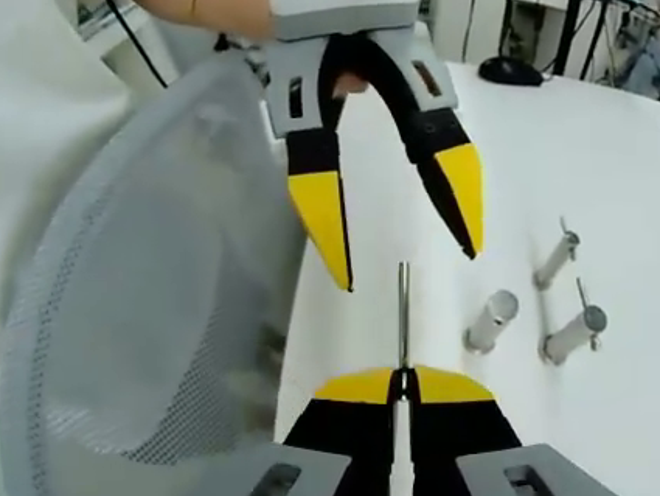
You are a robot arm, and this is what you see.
**Question:** Camera-to-bare metal pin at (494, 316) range (mm)? A rough figure will do. Digits only.
**Answer:** 162

**Question:** Tell me the distance from the camera to the surface at (474, 136). I need it in mm. A rough figure will do. Digits only.
**Answer:** 345

**Question:** please estimate depth for the surface at (292, 10)
I need it in mm. A rough figure will do. Digits only.
**Answer:** 127

**Question:** what depth is the surface at (637, 349) at
I need it in mm. A rough figure will do. Digits only.
**Answer:** 174

**Question:** please estimate depth for the surface at (575, 5)
I need it in mm. A rough figure will do. Digits only.
**Answer:** 462

**Question:** Estimate the true distance between the surface at (292, 10) and the bare metal pin at (494, 316). I need it in mm. A rough figure will do. Digits only.
**Answer:** 190

**Question:** Which of these is closer to the viewer: the surface at (581, 461) or the surface at (264, 187)?
**Answer:** surface at (581, 461)

